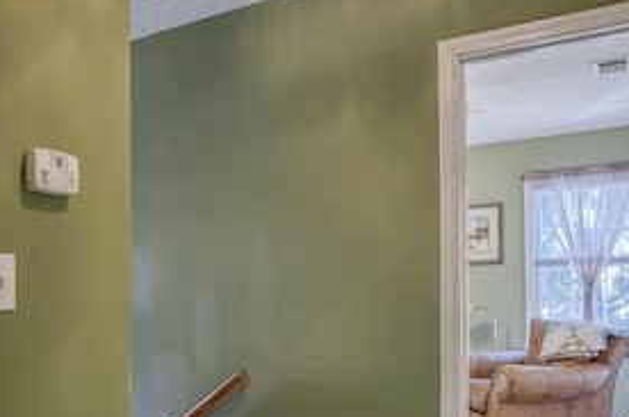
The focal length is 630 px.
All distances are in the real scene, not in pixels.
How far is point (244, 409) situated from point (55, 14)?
70.3 inches

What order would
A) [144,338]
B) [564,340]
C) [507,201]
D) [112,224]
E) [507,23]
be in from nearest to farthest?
[112,224], [507,23], [144,338], [564,340], [507,201]

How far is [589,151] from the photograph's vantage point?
20.7ft

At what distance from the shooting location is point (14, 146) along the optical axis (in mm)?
1331

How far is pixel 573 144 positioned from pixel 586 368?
2.34 metres

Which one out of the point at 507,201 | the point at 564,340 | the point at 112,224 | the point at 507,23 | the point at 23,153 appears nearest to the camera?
the point at 23,153

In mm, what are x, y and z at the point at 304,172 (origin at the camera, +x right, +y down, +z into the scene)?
(-62, -140, 2646)

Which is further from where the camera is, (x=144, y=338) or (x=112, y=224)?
(x=144, y=338)

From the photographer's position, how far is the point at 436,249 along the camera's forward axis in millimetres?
2384

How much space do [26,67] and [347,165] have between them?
1.42 meters

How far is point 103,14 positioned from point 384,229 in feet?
4.27

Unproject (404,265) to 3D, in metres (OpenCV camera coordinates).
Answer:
(0.31, 0.22, 2.43)

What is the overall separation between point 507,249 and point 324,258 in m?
4.35

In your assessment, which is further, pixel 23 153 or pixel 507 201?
pixel 507 201

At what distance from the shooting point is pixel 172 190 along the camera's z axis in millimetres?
2922

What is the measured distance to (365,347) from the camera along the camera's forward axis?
245 centimetres

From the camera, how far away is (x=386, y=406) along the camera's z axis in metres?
2.40

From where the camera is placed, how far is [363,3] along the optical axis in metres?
2.61

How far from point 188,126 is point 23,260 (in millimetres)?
1653

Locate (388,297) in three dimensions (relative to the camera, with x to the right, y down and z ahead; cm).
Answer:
(26, 34, 244)

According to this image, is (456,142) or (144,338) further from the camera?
(144,338)

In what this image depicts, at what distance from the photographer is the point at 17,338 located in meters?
1.29

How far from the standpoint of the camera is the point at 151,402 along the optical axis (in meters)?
2.92
